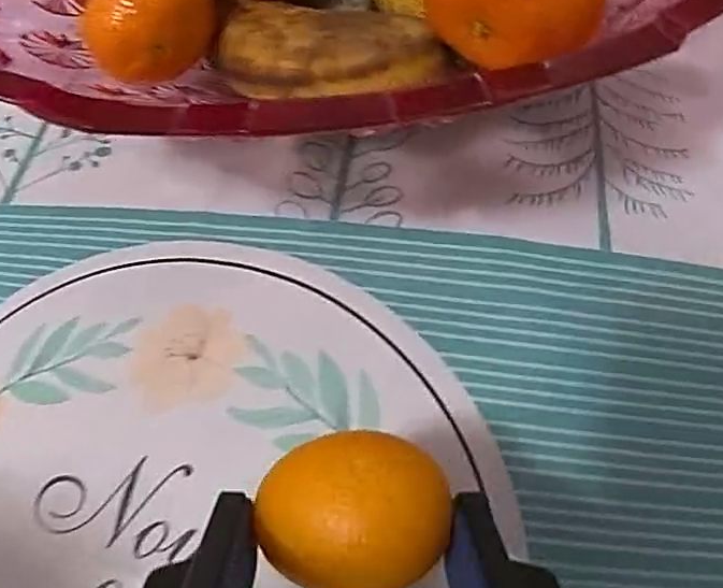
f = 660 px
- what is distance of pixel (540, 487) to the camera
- 0.149 meters
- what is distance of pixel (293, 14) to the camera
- 0.178 meters
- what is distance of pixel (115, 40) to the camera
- 0.172 meters
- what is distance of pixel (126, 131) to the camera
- 0.127 meters
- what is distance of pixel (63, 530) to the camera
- 0.156 meters
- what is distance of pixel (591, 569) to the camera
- 0.138 meters
